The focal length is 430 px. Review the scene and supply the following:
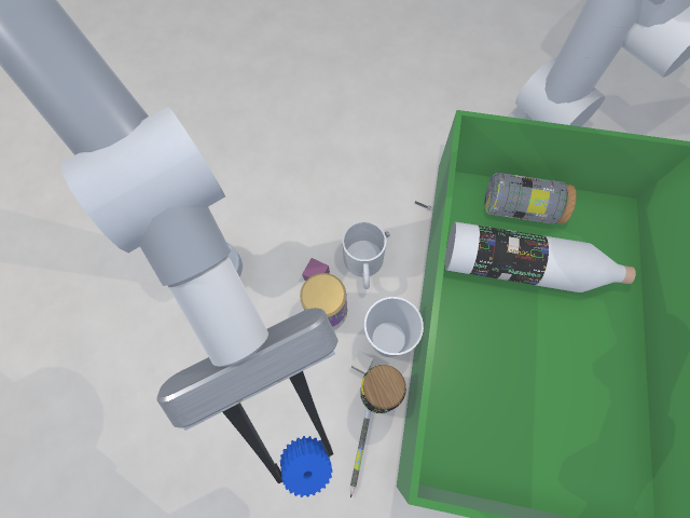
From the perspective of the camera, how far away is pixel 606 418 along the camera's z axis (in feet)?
2.337

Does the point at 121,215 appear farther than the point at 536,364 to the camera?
No

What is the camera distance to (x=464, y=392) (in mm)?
732

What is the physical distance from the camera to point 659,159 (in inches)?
29.21

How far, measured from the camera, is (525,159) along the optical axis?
2.654 ft

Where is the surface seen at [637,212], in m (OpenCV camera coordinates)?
(0.569, -0.091, 0.845)

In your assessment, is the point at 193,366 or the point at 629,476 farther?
the point at 629,476

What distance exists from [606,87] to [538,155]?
0.336m

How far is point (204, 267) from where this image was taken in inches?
11.93

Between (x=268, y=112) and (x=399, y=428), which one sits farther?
(x=268, y=112)

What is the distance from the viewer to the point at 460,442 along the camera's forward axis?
704 mm

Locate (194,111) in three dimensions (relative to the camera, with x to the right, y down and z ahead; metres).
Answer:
(-0.333, -0.325, 0.961)

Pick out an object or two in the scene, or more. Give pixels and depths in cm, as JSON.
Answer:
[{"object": "cup", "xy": [394, 326], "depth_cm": 77.4}, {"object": "gear", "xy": [305, 466], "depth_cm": 36.9}, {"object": "jar", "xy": [529, 199], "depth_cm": 77.9}]

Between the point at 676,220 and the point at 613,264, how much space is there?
0.405ft

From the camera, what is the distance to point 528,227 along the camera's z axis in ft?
2.752

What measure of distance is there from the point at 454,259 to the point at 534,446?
0.325 meters

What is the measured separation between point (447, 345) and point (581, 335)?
0.235 metres

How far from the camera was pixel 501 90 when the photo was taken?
0.963 m
